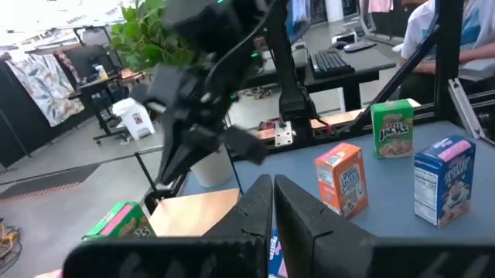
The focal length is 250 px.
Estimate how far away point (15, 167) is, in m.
4.016
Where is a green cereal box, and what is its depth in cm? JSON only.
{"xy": [392, 113], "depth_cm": 51.1}
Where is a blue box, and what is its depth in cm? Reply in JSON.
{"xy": [444, 162], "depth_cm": 33.5}
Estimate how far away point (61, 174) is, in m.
3.295
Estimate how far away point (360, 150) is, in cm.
41.6
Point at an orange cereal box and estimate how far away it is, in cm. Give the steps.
Location: (339, 164)
Edges: (318, 184), (365, 178)
Size in pixels = √((365 - 318)² + (184 - 178)²) = 47 px
Actual size ≈ 8.1 cm
Depth = focal length · actual size / size in pixels = 250 · 8.1 / 47 = 43.1 cm
